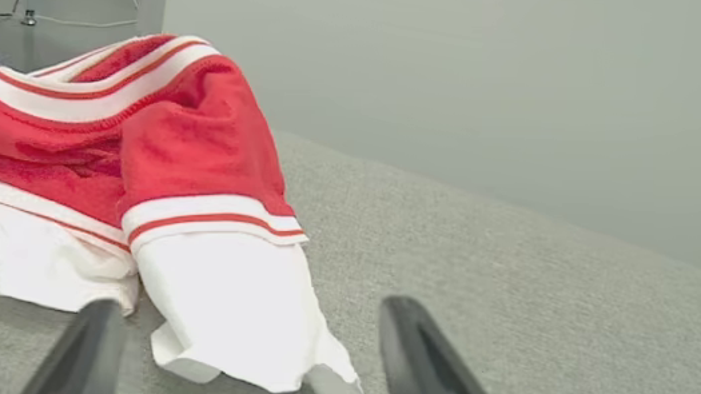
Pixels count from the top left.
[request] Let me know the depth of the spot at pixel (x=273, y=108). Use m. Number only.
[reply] 0.75
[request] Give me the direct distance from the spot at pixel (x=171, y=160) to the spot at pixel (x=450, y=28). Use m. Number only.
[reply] 0.47
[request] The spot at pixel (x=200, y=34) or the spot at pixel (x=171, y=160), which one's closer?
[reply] spot at pixel (x=171, y=160)
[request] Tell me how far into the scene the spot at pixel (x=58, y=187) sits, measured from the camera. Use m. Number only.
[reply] 0.30
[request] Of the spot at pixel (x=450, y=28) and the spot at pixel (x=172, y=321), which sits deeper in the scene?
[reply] spot at pixel (x=450, y=28)
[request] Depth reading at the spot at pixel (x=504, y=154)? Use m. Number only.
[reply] 0.73
